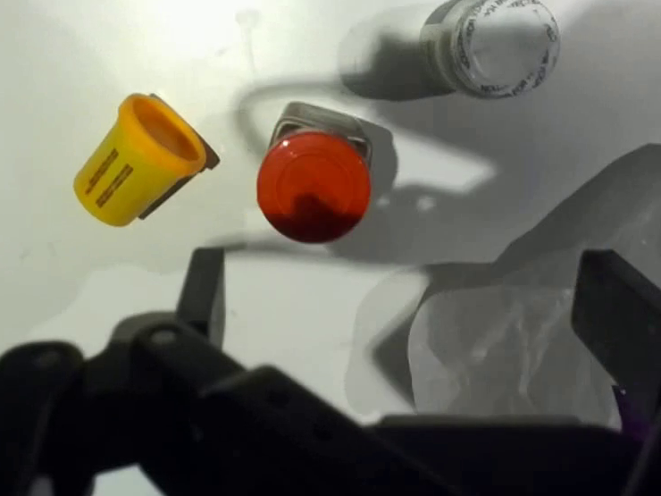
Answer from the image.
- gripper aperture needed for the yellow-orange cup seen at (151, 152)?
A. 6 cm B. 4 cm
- B.
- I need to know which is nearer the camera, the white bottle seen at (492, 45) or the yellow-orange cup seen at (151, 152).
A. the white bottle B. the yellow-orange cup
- A.
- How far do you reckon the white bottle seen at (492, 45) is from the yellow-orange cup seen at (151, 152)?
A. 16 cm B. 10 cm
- A.
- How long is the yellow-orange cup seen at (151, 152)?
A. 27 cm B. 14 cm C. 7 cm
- C.
